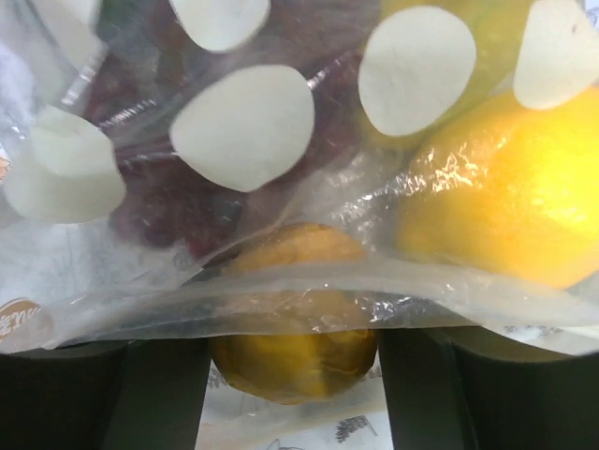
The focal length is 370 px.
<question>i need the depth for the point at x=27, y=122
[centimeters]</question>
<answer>Roughly 18 centimeters from the viewpoint.</answer>
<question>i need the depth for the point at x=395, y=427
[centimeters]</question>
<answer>Roughly 11 centimeters from the viewpoint.</answer>
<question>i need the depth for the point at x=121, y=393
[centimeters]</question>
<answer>Roughly 7 centimeters from the viewpoint.</answer>
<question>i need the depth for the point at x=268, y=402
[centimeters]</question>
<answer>Roughly 16 centimeters from the viewpoint.</answer>
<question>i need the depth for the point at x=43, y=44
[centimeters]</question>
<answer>Roughly 18 centimeters from the viewpoint.</answer>
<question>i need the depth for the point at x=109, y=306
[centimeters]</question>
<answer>Roughly 17 centimeters from the viewpoint.</answer>
